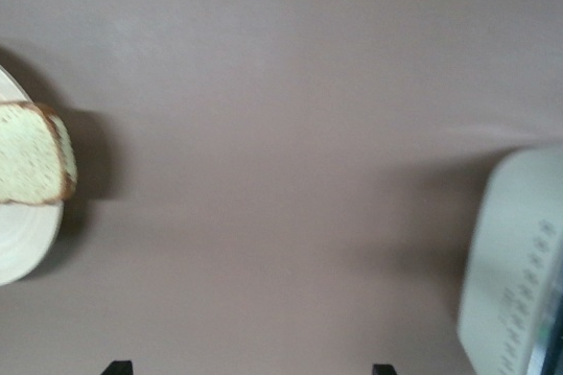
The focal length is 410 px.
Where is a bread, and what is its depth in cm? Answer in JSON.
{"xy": [19, 139], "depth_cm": 41.6}
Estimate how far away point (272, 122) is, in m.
0.432
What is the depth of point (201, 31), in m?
0.412
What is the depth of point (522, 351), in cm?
30.9
